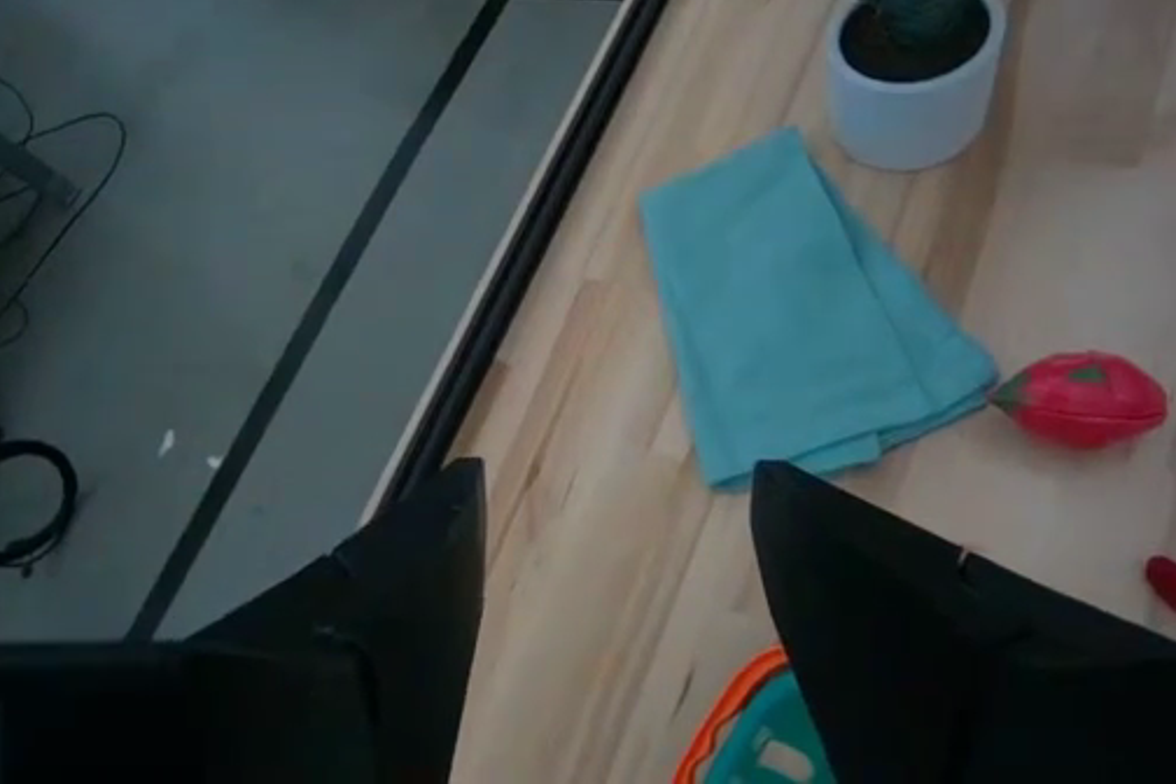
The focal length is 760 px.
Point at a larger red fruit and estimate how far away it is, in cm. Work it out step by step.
Location: (1083, 400)
Opposite edges: (1078, 353), (1078, 446)
Size in pixels = 446 - 353 = 93 px
True size ≈ 4.5 cm
Distance = focal length · true size / size in pixels = 760 · 4.5 / 93 = 36.8 cm
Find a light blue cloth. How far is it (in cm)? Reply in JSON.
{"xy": [829, 365], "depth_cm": 43.8}
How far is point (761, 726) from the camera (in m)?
0.312
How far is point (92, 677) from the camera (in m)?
0.035
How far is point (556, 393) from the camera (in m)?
0.506
